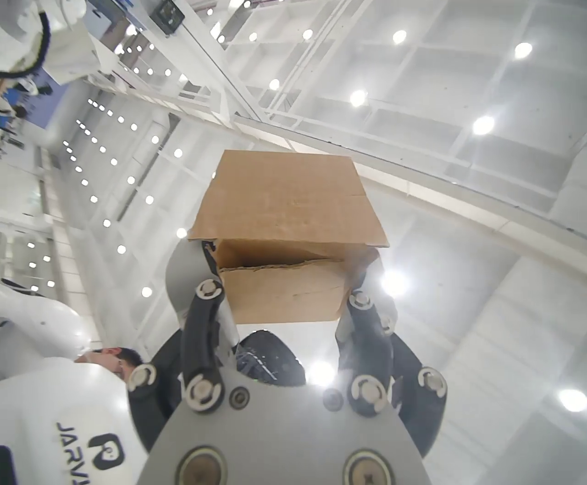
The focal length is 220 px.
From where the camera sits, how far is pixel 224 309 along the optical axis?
0.089m

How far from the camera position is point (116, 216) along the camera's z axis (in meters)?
6.035

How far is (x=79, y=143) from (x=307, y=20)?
7.506m

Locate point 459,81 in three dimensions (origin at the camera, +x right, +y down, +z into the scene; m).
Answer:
(3.504, -3.314, 4.110)

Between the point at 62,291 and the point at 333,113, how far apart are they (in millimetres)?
7992

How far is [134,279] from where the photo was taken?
5.308 m

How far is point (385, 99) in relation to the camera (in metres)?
4.839

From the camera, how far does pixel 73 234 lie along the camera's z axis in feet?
19.247

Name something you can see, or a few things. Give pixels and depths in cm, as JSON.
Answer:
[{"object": "carton", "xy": [285, 238], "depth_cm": 9.3}]

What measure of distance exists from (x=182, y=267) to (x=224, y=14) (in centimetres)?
868.2

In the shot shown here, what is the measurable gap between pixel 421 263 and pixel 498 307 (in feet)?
4.702

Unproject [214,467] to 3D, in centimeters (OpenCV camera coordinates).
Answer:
(-1.6, 5.0, 4.6)

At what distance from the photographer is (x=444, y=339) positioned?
3.754m

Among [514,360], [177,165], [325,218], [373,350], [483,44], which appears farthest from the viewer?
[177,165]

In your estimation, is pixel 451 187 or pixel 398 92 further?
pixel 398 92

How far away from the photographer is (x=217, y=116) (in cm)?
584.9

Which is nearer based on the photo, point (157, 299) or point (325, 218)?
point (325, 218)

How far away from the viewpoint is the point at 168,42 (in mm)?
4778
